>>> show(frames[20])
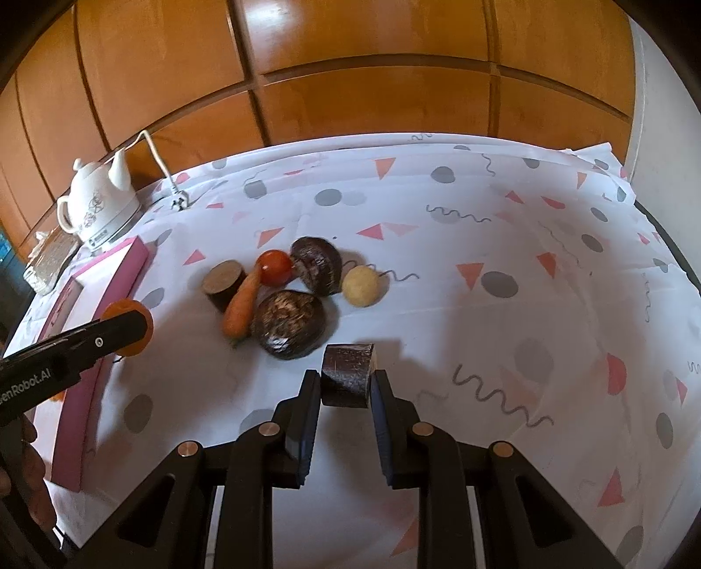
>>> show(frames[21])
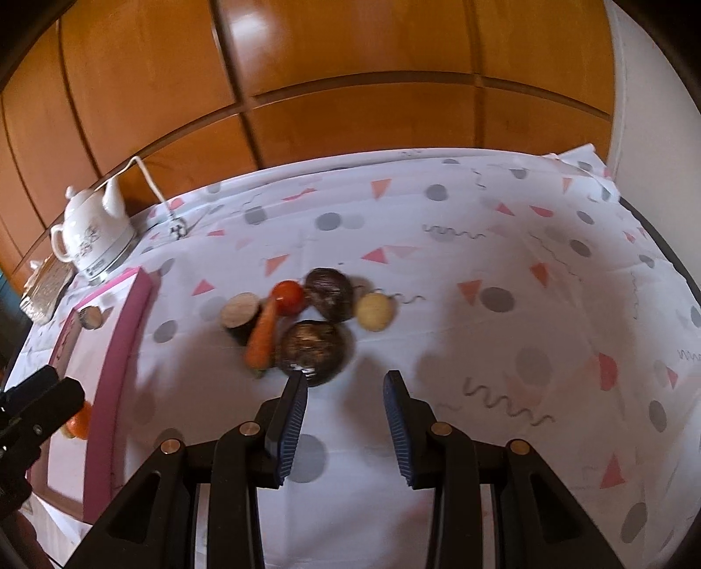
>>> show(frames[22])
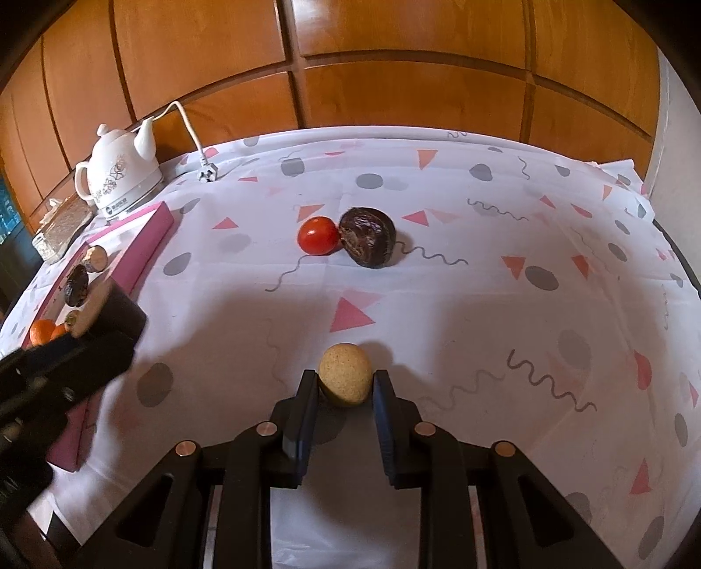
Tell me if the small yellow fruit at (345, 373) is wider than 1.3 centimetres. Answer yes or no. yes
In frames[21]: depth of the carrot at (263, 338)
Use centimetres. roughly 18.0 centimetres
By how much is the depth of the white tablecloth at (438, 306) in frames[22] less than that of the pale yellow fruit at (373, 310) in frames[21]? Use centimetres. 2.8 centimetres
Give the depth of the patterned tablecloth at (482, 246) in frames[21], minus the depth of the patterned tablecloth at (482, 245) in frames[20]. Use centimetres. 3.4 centimetres
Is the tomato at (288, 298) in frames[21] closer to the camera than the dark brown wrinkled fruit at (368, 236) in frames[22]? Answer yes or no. no
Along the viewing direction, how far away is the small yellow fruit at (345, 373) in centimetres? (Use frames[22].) roughly 11.0 centimetres
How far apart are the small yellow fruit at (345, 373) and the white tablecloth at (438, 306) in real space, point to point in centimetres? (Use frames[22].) roughly 8.0 centimetres
